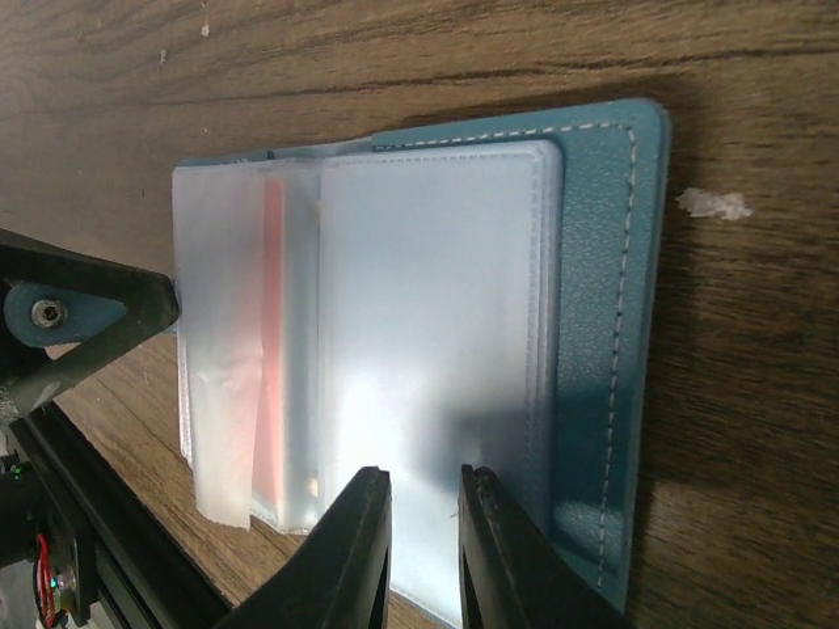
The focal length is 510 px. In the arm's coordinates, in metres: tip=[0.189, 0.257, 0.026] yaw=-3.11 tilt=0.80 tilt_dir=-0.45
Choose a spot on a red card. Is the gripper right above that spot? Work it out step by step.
Red card: at (270, 328)
Spot straight below the gripper: (442, 490)
Offset right in the image ≈ -0.052 m
Offset up in the image ≈ 0.028 m
Image right, in the arm's axes = (cos(yaw), sin(yaw)) = (cos(-3.11), sin(-3.11)) = (-1.000, -0.032)
Image up, in the arm's axes = (-sin(yaw), cos(yaw)) = (0.032, -1.000)
Move = offset right × image right + offset up × image up = -0.052 × (-1.000, -0.032) + 0.028 × (0.032, -1.000) = (0.053, -0.026) m
Target = tip + move = (0.189, 0.257) + (0.053, -0.026) = (0.242, 0.231) m
Length of the move = √(0.053² + (-0.026)²) = 0.059 m
Lined up (within 0.02 m)? 0.059 ≥ 0.02, so no
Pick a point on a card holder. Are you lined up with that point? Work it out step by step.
Card holder: at (601, 354)
Spot straight below the gripper: (442, 490)
Offset right in the image ≈ 0.031 m
Offset up in the image ≈ 0.031 m
Image right, in the arm's axes = (cos(yaw), sin(yaw)) = (cos(-3.11), sin(-3.11)) = (-1.000, -0.032)
Image up, in the arm's axes = (-sin(yaw), cos(yaw)) = (0.032, -1.000)
Move = offset right × image right + offset up × image up = 0.031 × (-1.000, -0.032) + 0.031 × (0.032, -1.000) = (-0.030, -0.032) m
Target = tip + move = (0.189, 0.257) + (-0.030, -0.032) = (0.159, 0.225) m
Length of the move = √((-0.030)² + (-0.032)²) = 0.044 m
Lined up (within 0.02 m)? 0.044 ≥ 0.02, so no
